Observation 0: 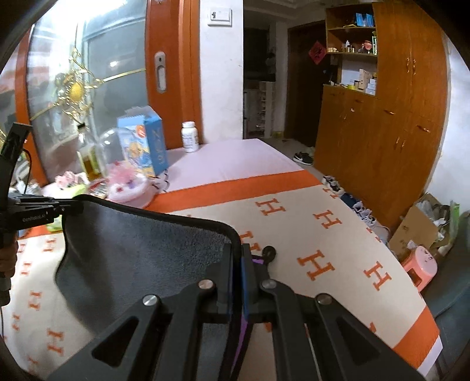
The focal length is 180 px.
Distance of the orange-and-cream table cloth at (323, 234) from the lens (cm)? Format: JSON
{"result_cm": 28.7}
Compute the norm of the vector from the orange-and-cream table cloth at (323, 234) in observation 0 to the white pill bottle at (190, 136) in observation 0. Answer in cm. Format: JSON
{"result_cm": 49.2}
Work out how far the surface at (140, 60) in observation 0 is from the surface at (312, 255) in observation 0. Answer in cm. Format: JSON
{"result_cm": 76.3}
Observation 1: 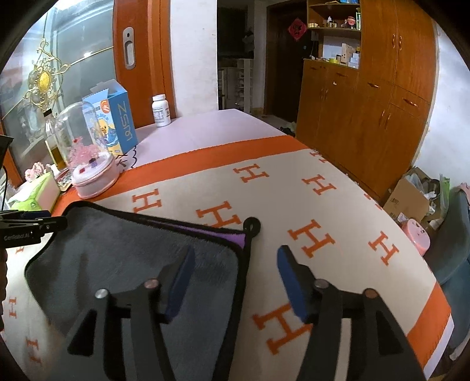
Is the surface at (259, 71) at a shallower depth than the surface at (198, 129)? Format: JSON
{"result": false}
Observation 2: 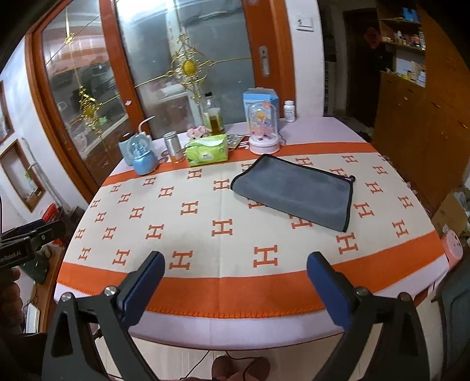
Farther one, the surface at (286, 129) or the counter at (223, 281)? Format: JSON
{"result": "surface at (286, 129)"}
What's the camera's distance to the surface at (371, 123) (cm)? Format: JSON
{"result_cm": 200.5}
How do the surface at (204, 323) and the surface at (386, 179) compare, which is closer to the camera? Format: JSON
{"result": "surface at (204, 323)"}
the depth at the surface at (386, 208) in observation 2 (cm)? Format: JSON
{"result_cm": 34.6}
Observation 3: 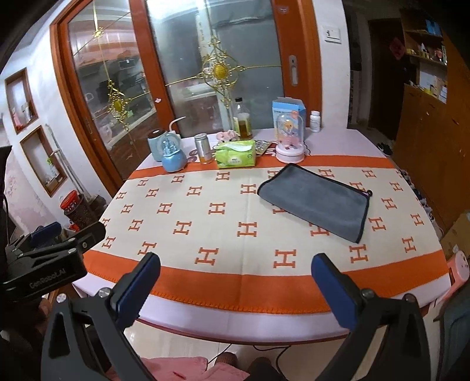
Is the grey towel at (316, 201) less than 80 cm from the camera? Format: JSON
{"result": true}
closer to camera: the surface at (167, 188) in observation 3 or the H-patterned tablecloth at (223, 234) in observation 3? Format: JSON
{"result": "H-patterned tablecloth at (223, 234) in observation 3"}
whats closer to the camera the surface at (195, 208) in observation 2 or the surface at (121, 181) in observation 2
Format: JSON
{"result": "surface at (195, 208) in observation 2"}
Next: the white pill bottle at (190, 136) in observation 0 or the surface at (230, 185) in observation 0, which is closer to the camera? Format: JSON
{"result": "surface at (230, 185) in observation 0"}
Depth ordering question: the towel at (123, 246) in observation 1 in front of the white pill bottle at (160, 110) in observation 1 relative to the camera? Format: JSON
{"result": true}
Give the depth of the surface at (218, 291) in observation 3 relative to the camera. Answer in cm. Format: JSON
{"result_cm": 32.7}
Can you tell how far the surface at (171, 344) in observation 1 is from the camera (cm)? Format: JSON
{"result_cm": 10.4}
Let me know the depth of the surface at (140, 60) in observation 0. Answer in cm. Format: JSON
{"result_cm": 42.2}
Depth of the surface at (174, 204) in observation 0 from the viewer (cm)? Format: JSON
{"result_cm": 35.8}
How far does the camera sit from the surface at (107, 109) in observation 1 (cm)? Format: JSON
{"result_cm": 28.6}
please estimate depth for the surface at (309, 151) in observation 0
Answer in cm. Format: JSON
{"result_cm": 251.7}
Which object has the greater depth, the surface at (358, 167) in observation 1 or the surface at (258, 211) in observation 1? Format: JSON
{"result": "surface at (358, 167) in observation 1"}
